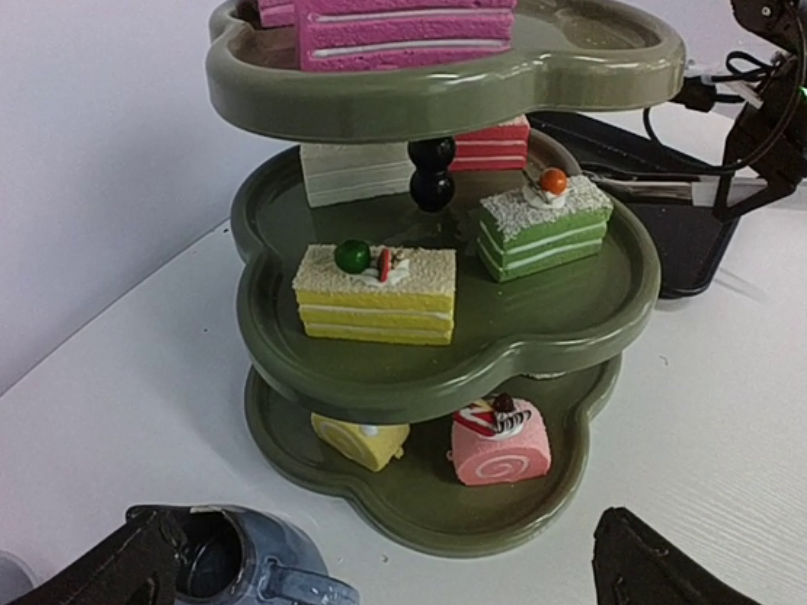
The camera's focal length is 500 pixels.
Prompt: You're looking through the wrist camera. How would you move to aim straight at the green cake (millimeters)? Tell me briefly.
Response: The move is 66mm to the right and 18mm up.

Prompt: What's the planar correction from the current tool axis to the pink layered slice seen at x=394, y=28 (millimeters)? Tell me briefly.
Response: About 2mm to the right and 101mm up.

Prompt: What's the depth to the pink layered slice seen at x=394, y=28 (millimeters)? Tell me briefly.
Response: I'd estimate 138mm.

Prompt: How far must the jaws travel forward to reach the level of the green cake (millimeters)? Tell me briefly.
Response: The green cake is 148mm ahead.

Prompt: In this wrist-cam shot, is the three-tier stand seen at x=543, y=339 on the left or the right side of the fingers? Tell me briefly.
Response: The three-tier stand? right.

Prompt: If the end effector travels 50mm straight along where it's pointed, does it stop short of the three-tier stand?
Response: Yes

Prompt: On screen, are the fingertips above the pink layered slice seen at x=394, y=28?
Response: No.

